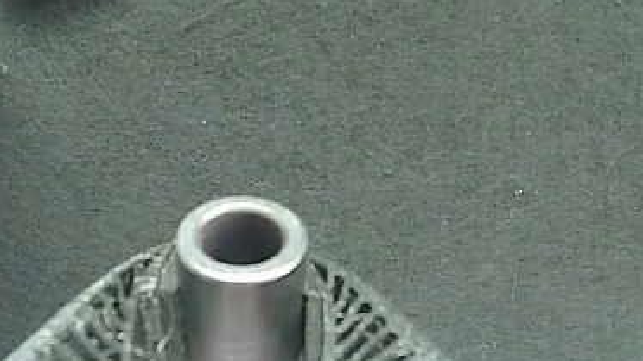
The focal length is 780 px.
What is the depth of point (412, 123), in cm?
26.5
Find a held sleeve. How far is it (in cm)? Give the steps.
Pixel: (239, 346)
Edge pixels: (181, 316), (305, 321)
Size in the image = √((305 - 181)² + (321 - 316)²) = 124 px
True size ≈ 1.9 cm
Depth = focal length × true size / size in the image = 780 × 1.9 / 124 = 12.0 cm
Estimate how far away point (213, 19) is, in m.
0.261
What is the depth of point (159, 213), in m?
0.260
